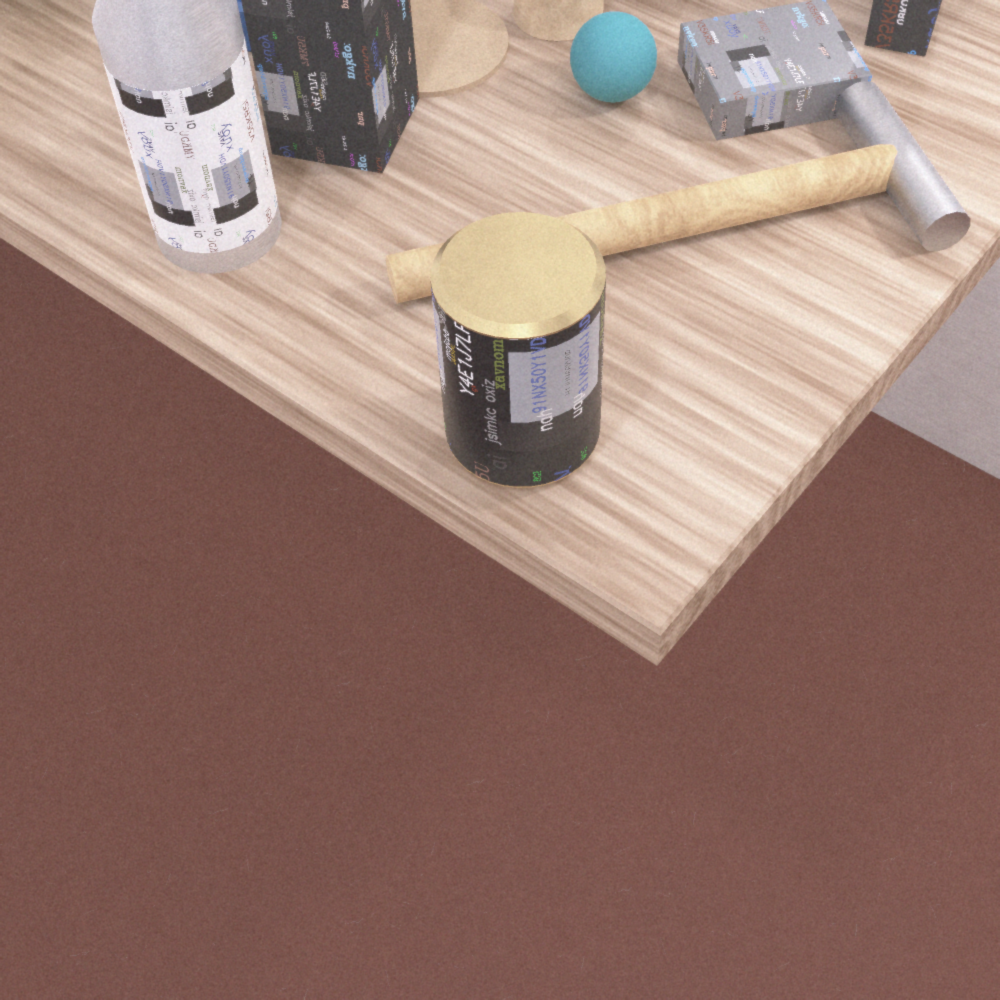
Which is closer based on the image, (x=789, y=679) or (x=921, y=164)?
(x=921, y=164)

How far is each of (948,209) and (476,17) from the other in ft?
1.040

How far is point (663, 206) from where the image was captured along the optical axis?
75.7cm

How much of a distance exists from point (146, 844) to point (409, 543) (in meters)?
0.454

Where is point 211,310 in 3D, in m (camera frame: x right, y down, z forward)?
(-0.149, -0.098, 0.757)

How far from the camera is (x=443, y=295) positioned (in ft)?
1.995

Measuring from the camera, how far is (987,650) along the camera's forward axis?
1621 mm

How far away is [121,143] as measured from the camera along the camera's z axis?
837 millimetres

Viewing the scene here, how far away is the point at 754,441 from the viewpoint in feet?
2.282

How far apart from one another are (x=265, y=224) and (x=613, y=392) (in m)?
0.207

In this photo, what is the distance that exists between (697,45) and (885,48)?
12.1 cm

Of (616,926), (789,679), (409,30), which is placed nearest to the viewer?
(409,30)

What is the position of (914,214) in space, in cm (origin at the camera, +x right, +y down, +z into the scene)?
(21.4, -14.8, 75.8)

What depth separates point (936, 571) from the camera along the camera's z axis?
168.4 centimetres

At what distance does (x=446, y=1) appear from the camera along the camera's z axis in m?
0.901

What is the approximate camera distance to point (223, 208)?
2.428ft

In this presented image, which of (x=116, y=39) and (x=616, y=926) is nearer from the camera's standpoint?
(x=116, y=39)
